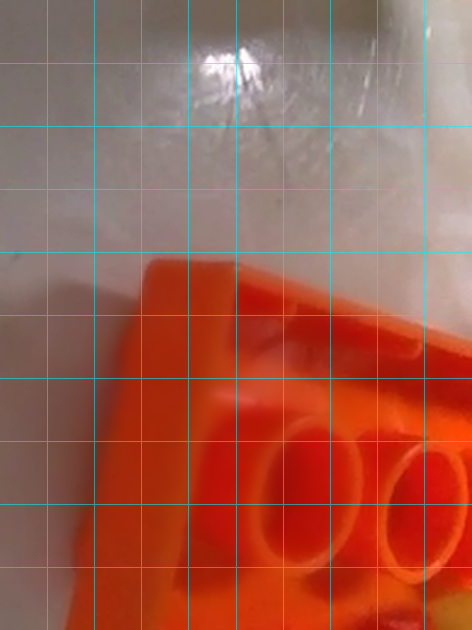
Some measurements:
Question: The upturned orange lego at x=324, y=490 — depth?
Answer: 8.2cm

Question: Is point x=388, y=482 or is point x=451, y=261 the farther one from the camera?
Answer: Point x=451, y=261

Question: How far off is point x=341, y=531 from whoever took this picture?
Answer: 8.1cm

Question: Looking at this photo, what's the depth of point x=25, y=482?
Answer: 7.5cm

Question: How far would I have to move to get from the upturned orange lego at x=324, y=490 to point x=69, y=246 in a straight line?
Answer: 3.0cm

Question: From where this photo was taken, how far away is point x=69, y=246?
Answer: 7.6cm

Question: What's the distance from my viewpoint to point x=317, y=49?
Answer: 9.4cm

